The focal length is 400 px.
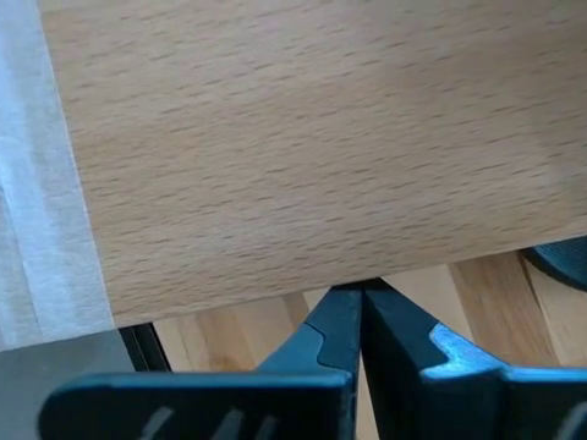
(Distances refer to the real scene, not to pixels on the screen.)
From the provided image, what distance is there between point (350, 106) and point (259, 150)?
0.022 metres

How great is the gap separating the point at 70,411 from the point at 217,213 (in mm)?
57

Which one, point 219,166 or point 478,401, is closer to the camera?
point 478,401

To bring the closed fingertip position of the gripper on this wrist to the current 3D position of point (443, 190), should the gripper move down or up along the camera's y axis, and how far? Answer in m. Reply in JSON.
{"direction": "up", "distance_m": 0.025}

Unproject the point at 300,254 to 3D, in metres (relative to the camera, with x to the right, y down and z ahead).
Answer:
(0.002, 0.008, 0.089)

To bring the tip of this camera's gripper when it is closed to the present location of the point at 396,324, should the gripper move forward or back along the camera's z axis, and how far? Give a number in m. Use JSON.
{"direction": "back", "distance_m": 0.036}

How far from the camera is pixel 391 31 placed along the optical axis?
0.082 m

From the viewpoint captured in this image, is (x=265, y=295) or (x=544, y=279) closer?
(x=265, y=295)

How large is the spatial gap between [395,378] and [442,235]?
0.032 metres

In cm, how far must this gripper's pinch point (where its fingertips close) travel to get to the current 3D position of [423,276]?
13.5

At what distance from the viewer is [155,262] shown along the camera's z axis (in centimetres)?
9.3

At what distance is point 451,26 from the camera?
3.19 inches

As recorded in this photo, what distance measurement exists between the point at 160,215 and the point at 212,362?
179 mm

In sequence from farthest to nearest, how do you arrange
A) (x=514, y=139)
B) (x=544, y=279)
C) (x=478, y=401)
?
(x=544, y=279), (x=514, y=139), (x=478, y=401)

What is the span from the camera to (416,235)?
8.3cm

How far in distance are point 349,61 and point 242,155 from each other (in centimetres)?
3.1

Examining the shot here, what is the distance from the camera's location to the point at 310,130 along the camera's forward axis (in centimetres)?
8.6

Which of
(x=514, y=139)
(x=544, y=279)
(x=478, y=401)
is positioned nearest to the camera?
(x=478, y=401)

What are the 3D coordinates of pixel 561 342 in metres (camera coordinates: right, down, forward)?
(0.161, 0.074, 0.223)

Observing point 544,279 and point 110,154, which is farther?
point 544,279

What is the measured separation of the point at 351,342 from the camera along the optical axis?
0.065 metres

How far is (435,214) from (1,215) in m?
0.096

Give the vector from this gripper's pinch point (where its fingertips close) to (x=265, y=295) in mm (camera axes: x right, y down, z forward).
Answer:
(-25, -1, -16)

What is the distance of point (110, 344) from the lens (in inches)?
10.06

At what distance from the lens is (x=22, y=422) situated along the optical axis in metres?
0.267

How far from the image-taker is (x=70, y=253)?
0.094 meters

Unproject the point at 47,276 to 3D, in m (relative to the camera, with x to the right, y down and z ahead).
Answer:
(-0.057, 0.013, 0.095)
